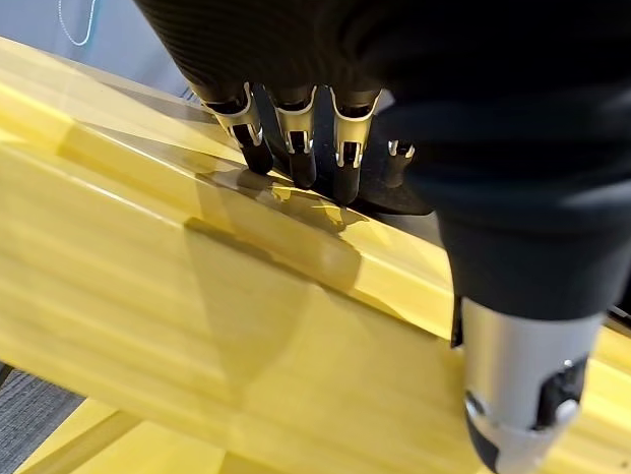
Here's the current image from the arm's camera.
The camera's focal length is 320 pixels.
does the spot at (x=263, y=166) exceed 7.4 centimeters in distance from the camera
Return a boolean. true
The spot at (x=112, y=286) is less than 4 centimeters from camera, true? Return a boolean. false
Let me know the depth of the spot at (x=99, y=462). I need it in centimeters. 30.1 centimeters
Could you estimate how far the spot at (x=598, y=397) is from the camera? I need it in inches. 3.5 inches
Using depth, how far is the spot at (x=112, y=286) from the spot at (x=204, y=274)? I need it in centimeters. 2.6 centimeters
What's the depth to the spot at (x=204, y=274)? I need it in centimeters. 8.7 centimeters
